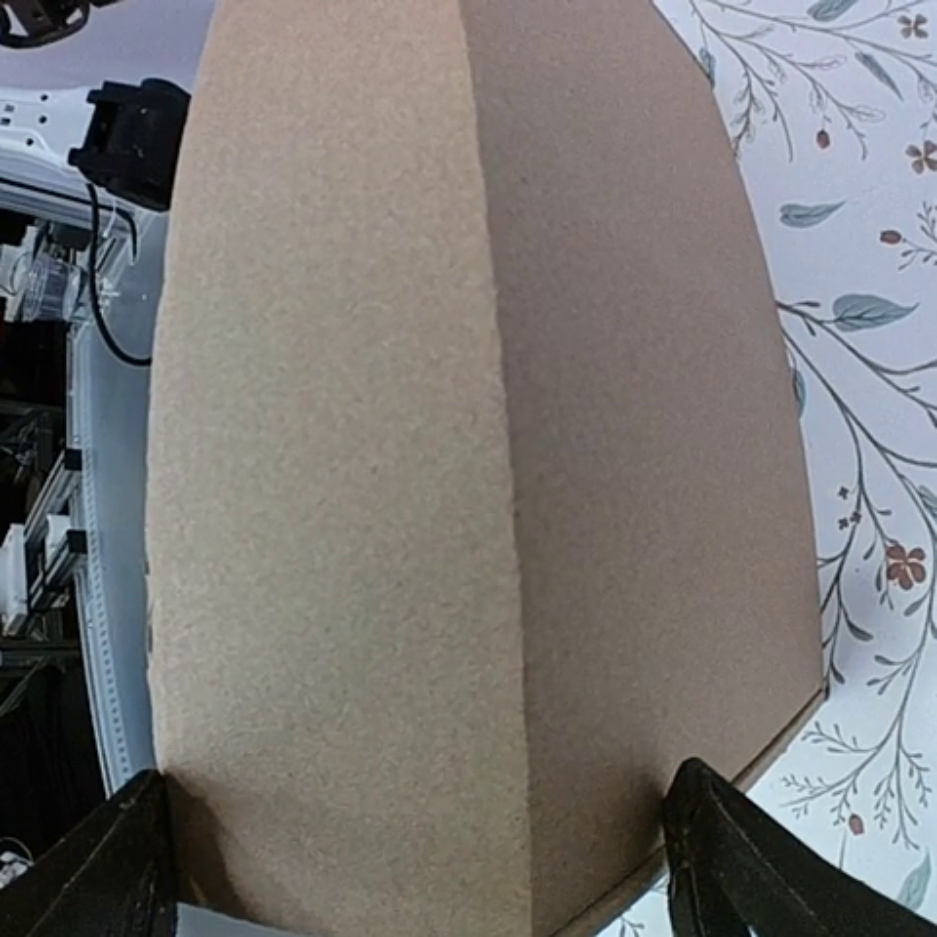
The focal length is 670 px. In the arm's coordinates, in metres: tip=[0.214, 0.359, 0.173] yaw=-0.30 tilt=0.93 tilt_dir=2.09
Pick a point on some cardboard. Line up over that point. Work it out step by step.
Cardboard: pixel (481, 545)
Where the gripper would land: (420, 807)
Error right in the image ≈ 0.022 m
Error up in the image ≈ 0.040 m
Image right, in the arm's axes = (cos(yaw), sin(yaw)) = (cos(-0.30), sin(-0.30)) = (0.955, -0.296)
Image up, in the arm's axes = (-sin(yaw), cos(yaw)) = (0.296, 0.955)
Move = error right × image right + error up × image up = 0.022 × (0.955, -0.296) + 0.040 × (0.296, 0.955) = (0.033, 0.032) m
New position = tip + move = (0.214, 0.359) + (0.033, 0.032) = (0.247, 0.391) m
Length of the move = √(0.033² + 0.032²) = 0.046 m
Already lined up (within 0.02 m)? 0.046 ≥ 0.02, so no
